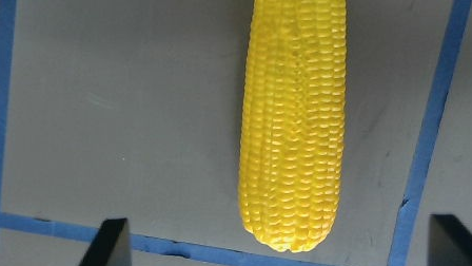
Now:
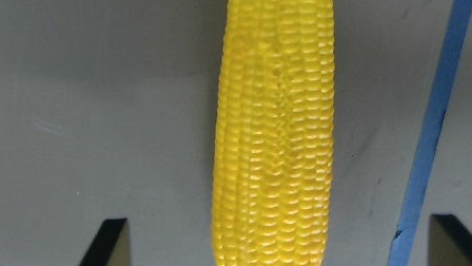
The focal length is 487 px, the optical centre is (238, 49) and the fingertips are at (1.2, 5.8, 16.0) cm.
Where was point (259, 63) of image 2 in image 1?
[281, 46]
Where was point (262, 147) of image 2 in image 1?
[282, 117]
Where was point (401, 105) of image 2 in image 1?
[408, 86]
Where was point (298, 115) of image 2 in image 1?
[314, 90]
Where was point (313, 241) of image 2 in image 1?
[326, 200]
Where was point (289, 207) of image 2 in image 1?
[305, 169]
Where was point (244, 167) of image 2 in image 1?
[267, 134]
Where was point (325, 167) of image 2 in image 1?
[336, 136]
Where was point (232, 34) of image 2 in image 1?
[258, 21]
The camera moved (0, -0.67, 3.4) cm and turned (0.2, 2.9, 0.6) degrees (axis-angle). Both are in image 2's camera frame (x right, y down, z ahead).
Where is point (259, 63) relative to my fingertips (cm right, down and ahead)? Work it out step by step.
Match in image 1: (281, 46)
Lens distortion: small
Corrected for the turn = (281, 46) rotated by (-0.2, -2.9, -0.6) degrees = (256, 47)
Parallax in y = 47 - 63 = -16 px
Pixels from centre = 47 - 49 = -2 px
Depth = (focal length * move down - pixels from centre * move ahead) / parallax = (487 * (-0.67) - (-2) * 3.4) / (-16) = (-326.29 - (-6.8)) / (-16) = -319.49 / (-16) = 20.0 cm
Right of the camera = (x - centre x) * depth / focal length = (259 - 238) * 20.0 / 487 = 0.9 cm
Down from the camera = (y - centre y) * depth / focal length = (63 - 49) * 20.0 / 487 = 0.6 cm
From the fingertips = (right, down, depth) - fingertips = (0.9, 0.6, 20.0) - (1.2, 5.8, 16.0) = (-0.3, -5.2, 4.0) cm
Between the fingers? no
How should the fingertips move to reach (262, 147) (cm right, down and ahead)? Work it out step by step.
Match in image 1: (282, 117)
Lens distortion: small
Corrected for the turn = (282, 117) rotated by (-0.2, -2.9, -0.6) degrees = (258, 118)
Parallax in y = 118 - 147 = -29 px
Pixels from centre = 118 - 49 = 69 px
Depth = (focal length * move down - pixels from centre * move ahead) / parallax = (487 * (-0.67) - 69 * 3.4) / (-29) = (-326.29 - 234.6) / (-29) = -560.89 / (-29) = 19.3 cm
Right of the camera = (x - centre x) * depth / focal length = (262 - 238) * 19.3 / 487 = 1.0 cm
Down from the camera = (y - centre y) * depth / focal length = (147 - 49) * 19.3 / 487 = 3.9 cm
From the fingertips = (right, down, depth) - fingertips = (1.0, 3.9, 19.3) - (1.2, 5.8, 16.0) = (-0.2, -1.9, 3.3) cm
Between the fingers? no
